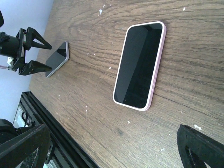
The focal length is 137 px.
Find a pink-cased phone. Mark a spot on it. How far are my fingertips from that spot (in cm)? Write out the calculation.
Where the fingertips would meet: pixel (113, 133), depth ≈ 9.5 cm
Pink-cased phone: pixel (140, 66), depth ≈ 23.4 cm
Forward = object depth − fingertip depth = 23.4 − 9.5 = 13.9 cm
Right of the fingertips ≈ 4.8 cm
Down from the fingertips ≈ -6.4 cm
Distance = √(forward² + right² + down²) = √(13.9² + 4.8² + (-6.4)²) = 16.0 cm
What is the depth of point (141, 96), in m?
0.224
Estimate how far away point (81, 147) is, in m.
0.323
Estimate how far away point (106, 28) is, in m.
0.324
